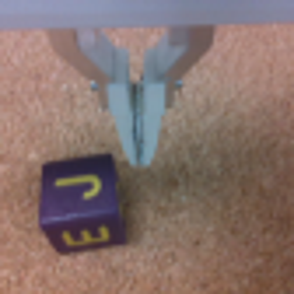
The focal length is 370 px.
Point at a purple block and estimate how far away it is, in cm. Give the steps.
Location: (78, 208)
Edge pixels: (73, 162), (84, 245)
Size in pixels = √((84 - 73)² + (245 - 162)²) = 84 px
Real size ≈ 4.1 cm
Depth = focal length × real size / size in pixels = 370 × 4.1 / 84 = 18.1 cm
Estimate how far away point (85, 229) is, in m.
0.172
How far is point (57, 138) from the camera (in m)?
0.235
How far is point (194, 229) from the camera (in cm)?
19.3
